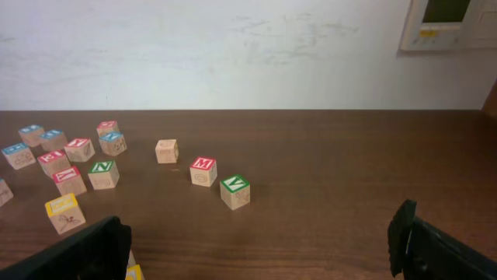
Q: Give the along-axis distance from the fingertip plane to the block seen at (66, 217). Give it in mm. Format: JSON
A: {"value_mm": 163}
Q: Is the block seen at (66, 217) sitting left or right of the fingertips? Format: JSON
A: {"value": "left"}
